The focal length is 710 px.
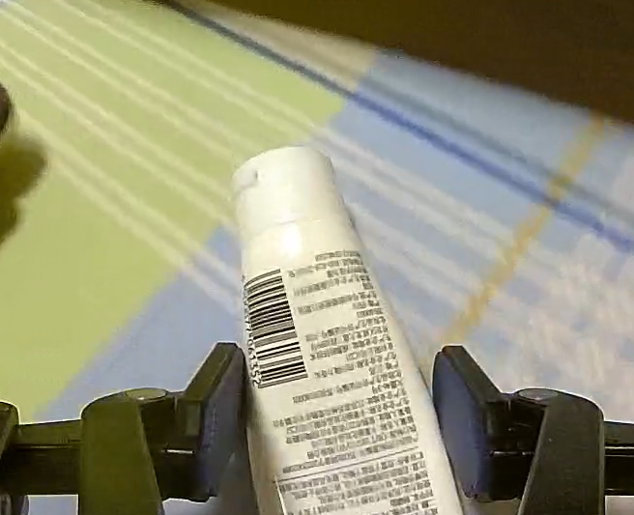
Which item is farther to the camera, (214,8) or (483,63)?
(214,8)

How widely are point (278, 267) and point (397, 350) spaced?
2.9 centimetres

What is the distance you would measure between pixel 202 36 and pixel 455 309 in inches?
4.93

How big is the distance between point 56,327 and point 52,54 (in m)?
0.107

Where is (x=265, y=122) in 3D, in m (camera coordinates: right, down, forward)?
(-0.015, -0.039, 0.209)

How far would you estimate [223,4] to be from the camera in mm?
233

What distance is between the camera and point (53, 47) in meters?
0.235

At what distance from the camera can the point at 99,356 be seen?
0.174m

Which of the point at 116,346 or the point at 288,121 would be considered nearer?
the point at 116,346

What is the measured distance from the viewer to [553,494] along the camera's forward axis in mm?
72

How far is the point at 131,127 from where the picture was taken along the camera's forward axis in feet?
0.696

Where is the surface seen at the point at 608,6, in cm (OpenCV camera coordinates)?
(7.3, -6.2, 16.3)

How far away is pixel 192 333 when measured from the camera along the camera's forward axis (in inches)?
6.91

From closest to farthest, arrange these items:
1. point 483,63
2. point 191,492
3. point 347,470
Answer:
point 191,492 < point 347,470 < point 483,63

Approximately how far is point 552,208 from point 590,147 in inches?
0.95

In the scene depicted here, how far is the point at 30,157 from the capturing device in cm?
20.9

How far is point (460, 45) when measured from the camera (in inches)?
7.86

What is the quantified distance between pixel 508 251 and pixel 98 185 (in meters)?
0.115

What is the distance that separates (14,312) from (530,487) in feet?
0.491

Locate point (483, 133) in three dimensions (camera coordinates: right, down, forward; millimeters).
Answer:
(47, -35, 198)

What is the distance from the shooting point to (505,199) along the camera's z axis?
18.8 cm

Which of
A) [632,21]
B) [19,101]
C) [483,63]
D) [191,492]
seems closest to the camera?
[191,492]

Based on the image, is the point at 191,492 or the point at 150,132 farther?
the point at 150,132
